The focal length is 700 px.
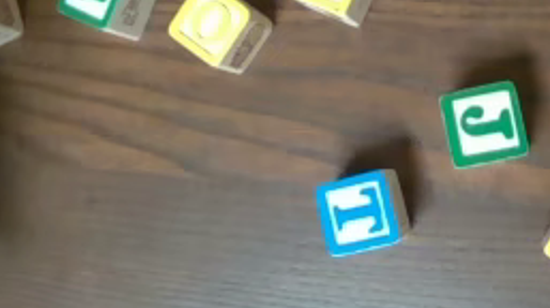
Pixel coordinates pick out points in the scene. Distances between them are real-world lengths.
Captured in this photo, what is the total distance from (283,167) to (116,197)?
0.088 metres

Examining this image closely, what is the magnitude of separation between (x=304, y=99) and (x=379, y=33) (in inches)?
1.82

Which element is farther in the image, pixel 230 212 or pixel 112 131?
pixel 112 131

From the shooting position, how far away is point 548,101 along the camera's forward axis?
11.24 inches

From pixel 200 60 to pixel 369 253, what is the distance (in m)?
0.123

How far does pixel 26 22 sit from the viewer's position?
0.376 meters

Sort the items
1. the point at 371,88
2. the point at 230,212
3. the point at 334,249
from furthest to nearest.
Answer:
the point at 230,212 > the point at 371,88 > the point at 334,249

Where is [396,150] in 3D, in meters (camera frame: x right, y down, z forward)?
(0.055, -0.002, 0.308)

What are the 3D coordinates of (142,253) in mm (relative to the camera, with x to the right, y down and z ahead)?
(-63, 48, 351)

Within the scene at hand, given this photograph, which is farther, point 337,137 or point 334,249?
point 337,137

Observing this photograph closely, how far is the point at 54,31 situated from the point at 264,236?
0.509 feet

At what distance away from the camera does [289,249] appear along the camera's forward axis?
1.066 feet

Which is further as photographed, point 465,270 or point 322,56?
point 322,56

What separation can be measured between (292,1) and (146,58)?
3.14 inches

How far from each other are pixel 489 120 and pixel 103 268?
0.667 ft

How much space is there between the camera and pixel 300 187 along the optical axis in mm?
323

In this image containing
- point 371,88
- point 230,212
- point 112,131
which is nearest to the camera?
point 371,88

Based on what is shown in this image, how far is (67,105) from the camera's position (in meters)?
0.367

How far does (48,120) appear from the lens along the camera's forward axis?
0.371 m

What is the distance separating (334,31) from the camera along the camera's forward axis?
0.318 metres

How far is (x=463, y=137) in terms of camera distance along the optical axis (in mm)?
269

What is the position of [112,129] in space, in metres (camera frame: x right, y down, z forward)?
(-0.080, -0.013, 0.358)

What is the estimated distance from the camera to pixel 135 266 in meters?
0.352
